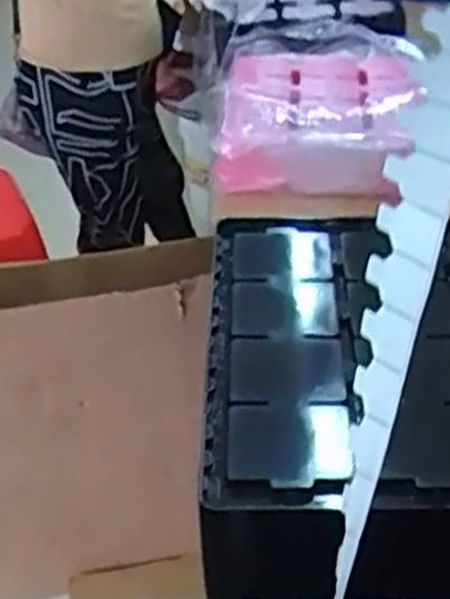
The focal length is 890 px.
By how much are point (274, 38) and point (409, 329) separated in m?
1.23

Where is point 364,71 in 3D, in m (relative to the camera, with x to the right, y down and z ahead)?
(0.214, -0.349, 1.386)

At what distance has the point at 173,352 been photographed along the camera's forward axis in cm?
125.1

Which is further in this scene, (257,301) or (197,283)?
(197,283)

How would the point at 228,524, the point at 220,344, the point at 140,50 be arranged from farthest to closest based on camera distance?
the point at 140,50
the point at 220,344
the point at 228,524

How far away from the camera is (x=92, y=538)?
151.1 centimetres

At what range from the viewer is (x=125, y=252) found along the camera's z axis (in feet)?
5.54

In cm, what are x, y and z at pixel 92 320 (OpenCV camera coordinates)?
(-18.4, 3.0, 123.9)

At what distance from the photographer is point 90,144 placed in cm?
164.6

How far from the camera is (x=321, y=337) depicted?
0.77 meters

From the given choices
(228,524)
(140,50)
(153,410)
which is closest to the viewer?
(228,524)

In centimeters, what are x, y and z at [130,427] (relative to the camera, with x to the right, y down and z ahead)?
(-14.6, 19.9, 136.3)

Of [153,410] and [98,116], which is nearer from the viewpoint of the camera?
[153,410]

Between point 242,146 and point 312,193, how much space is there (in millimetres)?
114

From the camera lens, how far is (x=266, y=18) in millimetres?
1592

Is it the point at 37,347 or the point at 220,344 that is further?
the point at 37,347

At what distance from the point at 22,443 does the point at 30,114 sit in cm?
61.2

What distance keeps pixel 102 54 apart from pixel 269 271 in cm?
85.7

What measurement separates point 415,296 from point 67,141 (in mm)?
1405

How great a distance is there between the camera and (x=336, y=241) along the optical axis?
882 mm

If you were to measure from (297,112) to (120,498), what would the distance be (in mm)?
678

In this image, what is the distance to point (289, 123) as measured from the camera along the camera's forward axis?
4.024 ft

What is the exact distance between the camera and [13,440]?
1388 millimetres
